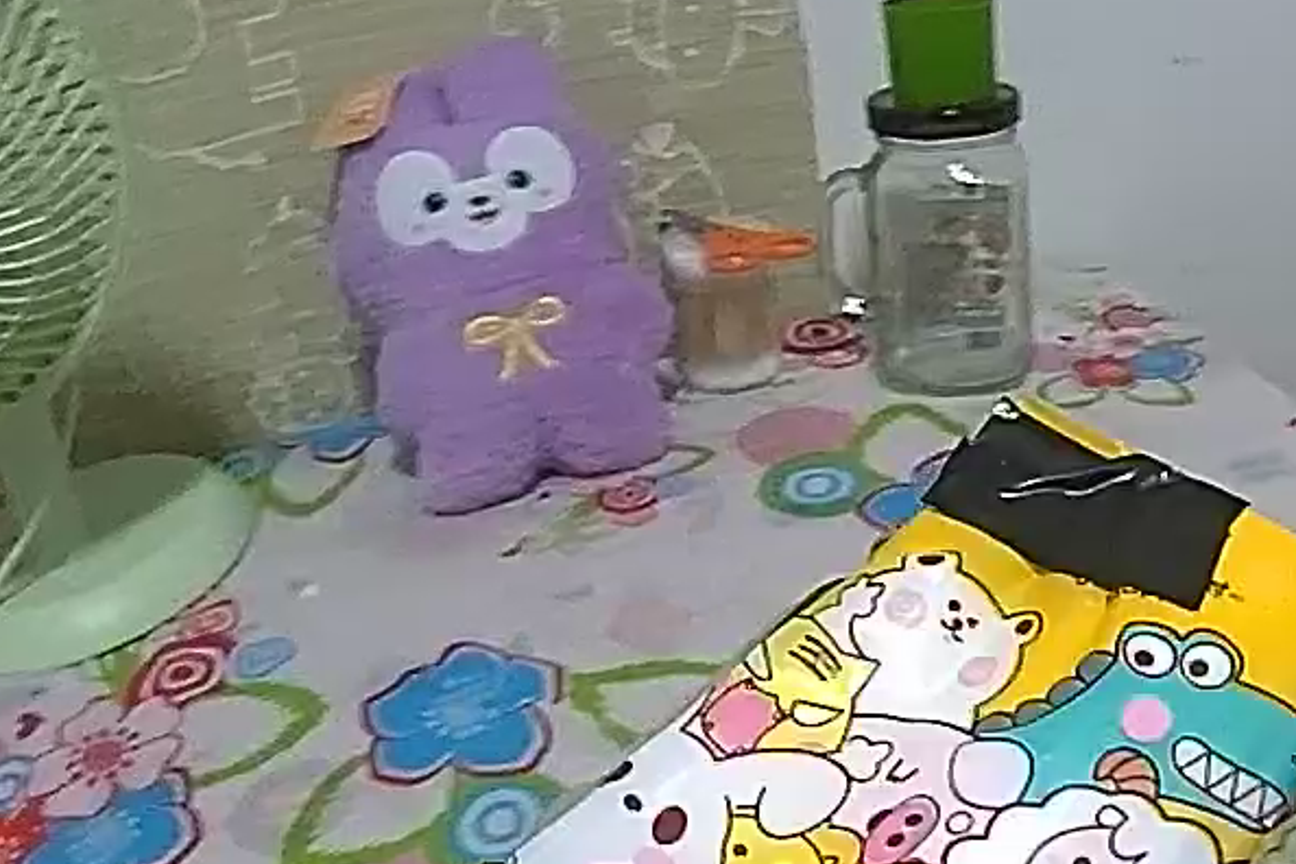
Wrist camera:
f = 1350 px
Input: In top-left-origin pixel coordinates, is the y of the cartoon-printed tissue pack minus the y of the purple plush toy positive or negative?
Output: positive
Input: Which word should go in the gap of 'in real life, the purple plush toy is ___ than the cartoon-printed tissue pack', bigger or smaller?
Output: bigger
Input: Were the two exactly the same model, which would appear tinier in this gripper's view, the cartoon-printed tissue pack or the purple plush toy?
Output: the purple plush toy
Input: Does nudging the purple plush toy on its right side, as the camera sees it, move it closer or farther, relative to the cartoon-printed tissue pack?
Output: farther
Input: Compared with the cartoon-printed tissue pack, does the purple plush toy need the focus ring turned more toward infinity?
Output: yes
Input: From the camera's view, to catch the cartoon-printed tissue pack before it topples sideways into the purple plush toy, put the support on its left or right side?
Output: left
